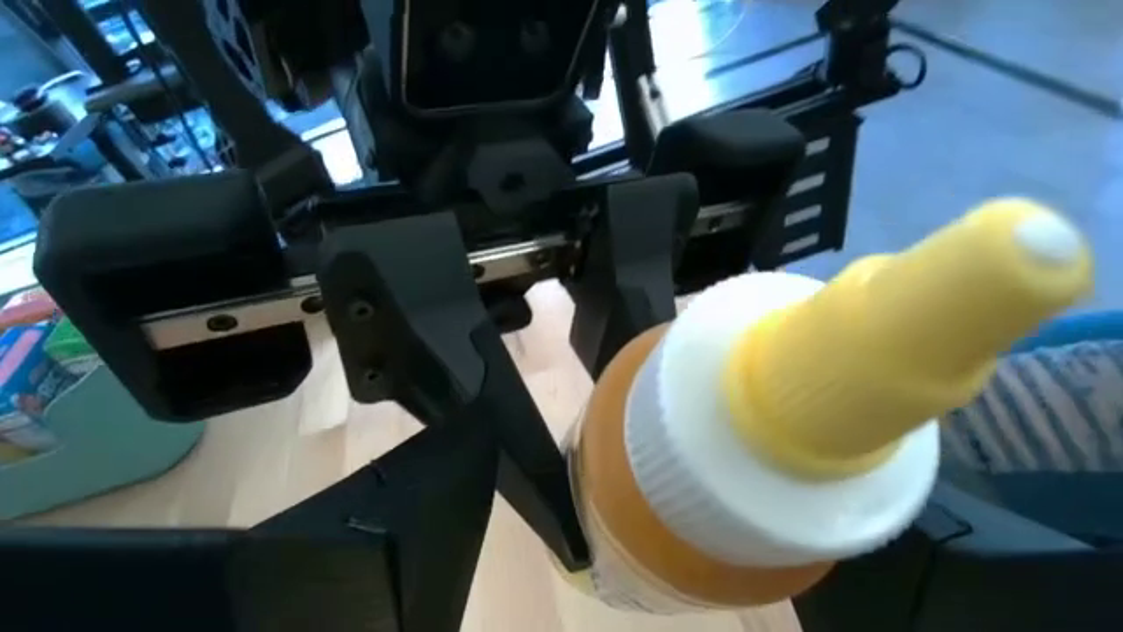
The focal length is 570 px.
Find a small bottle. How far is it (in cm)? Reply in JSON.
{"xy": [755, 439], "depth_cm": 5.4}
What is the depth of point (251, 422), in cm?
50.3
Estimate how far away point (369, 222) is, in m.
0.14
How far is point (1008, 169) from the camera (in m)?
1.64
